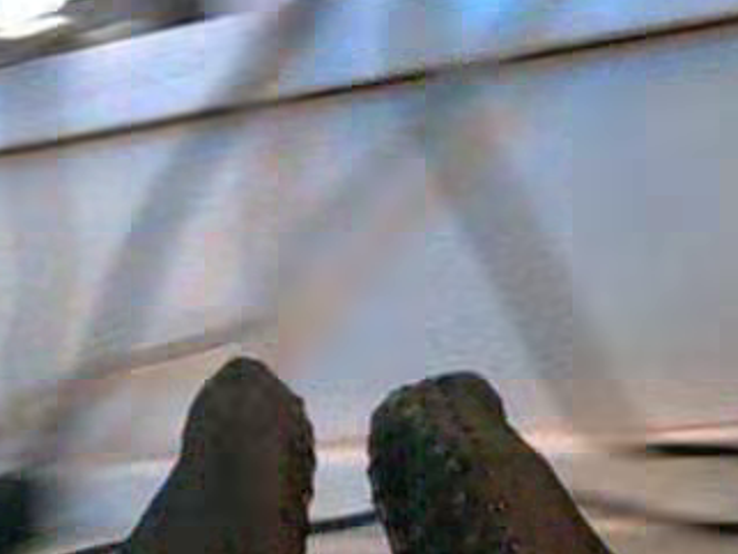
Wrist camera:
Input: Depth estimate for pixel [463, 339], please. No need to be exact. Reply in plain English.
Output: The camera is separated from pixel [463, 339] by 16 in.
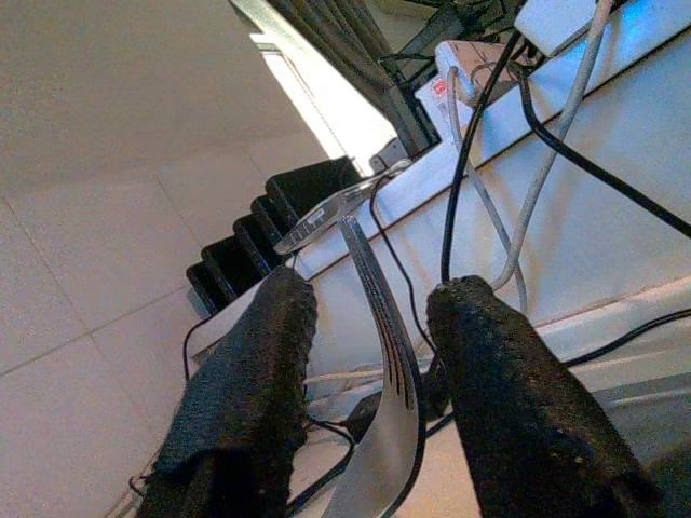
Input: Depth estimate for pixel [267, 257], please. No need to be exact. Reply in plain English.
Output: The camera is separated from pixel [267, 257] by 27 in.
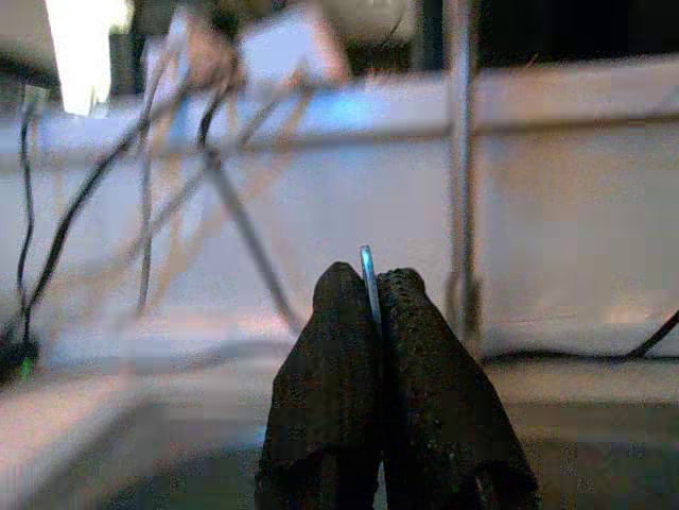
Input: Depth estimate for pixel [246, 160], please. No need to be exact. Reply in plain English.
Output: The camera is separated from pixel [246, 160] by 14 in.
